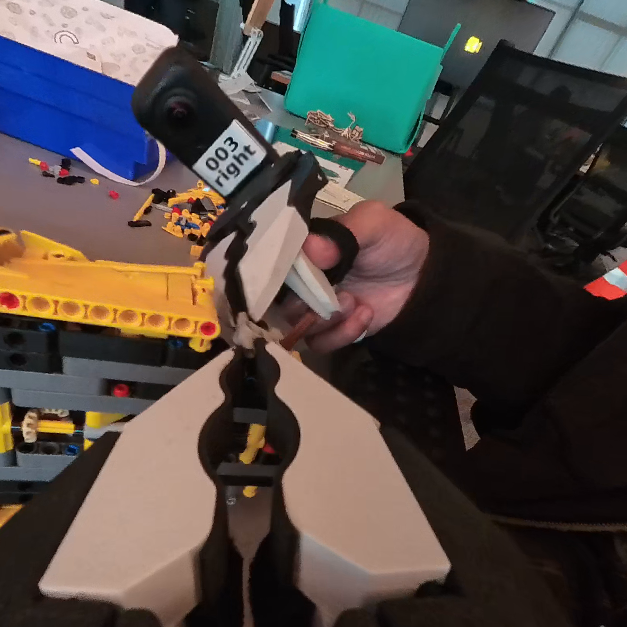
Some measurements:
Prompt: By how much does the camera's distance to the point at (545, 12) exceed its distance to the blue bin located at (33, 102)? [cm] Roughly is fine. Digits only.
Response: 539

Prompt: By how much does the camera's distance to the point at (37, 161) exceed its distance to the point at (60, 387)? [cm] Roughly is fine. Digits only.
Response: 36

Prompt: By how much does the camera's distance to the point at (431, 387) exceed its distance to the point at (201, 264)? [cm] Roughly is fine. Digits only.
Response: 18

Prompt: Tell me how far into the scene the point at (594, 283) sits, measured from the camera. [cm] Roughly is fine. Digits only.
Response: 212

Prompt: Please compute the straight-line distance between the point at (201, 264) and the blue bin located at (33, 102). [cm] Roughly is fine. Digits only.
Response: 51

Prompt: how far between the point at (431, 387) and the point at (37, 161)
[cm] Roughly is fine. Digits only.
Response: 49

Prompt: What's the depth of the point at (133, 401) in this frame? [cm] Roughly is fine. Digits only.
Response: 14

